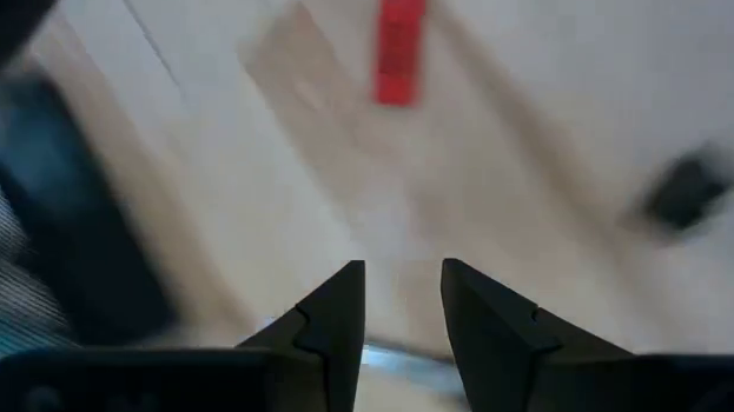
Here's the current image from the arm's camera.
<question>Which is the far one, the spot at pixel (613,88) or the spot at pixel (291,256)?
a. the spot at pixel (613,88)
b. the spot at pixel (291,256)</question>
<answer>b</answer>
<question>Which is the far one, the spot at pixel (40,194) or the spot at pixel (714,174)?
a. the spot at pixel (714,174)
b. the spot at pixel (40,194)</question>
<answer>b</answer>
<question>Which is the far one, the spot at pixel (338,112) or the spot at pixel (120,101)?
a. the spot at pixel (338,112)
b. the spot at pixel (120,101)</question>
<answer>b</answer>
